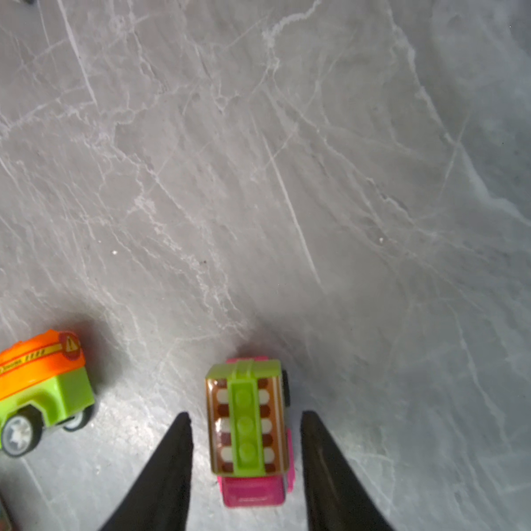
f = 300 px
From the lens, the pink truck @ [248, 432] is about 94 millimeters away.
